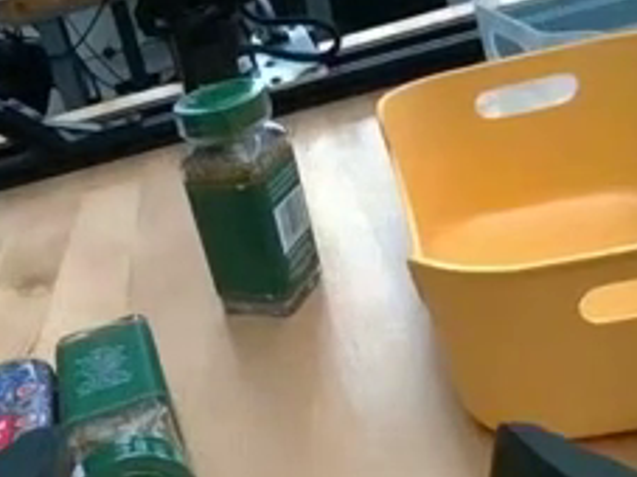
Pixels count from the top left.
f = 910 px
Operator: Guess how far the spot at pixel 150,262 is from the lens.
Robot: Approximately 55.2 cm
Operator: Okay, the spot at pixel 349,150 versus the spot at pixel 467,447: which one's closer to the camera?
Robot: The spot at pixel 467,447
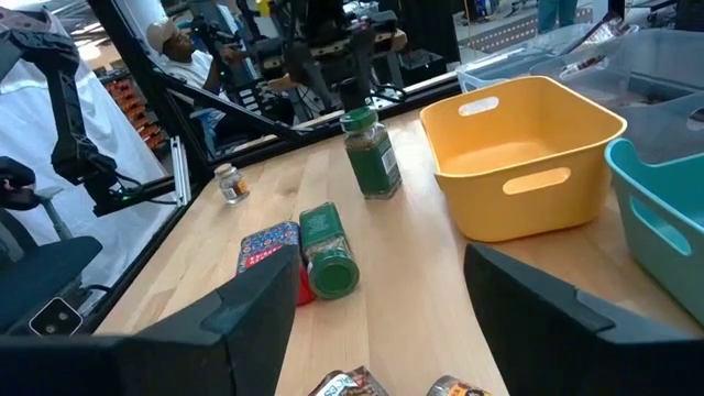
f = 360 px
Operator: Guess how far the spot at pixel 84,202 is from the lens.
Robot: Approximately 211.1 cm
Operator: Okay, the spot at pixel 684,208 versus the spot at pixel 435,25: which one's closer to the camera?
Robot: The spot at pixel 684,208
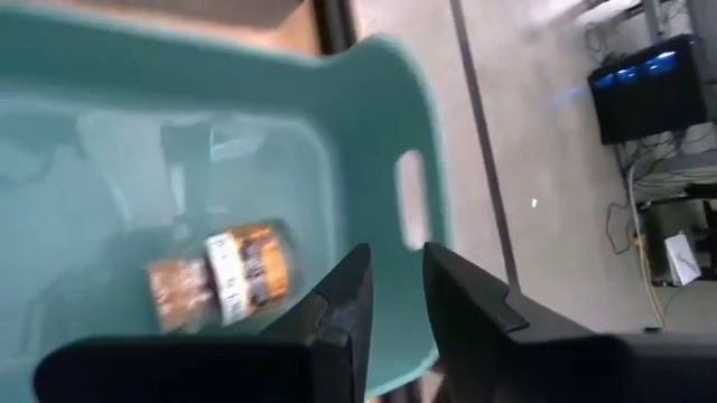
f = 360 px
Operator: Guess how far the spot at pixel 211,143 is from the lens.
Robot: Approximately 18.6 cm
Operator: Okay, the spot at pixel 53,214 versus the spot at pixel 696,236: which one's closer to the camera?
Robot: The spot at pixel 53,214
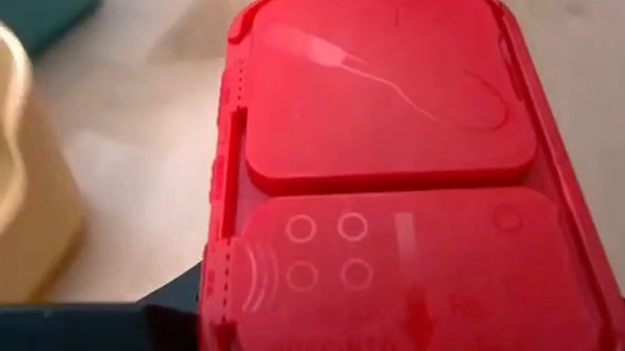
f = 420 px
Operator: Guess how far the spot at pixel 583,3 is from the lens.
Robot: Approximately 29.7 cm
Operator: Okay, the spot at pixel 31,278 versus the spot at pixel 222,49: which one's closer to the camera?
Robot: The spot at pixel 31,278
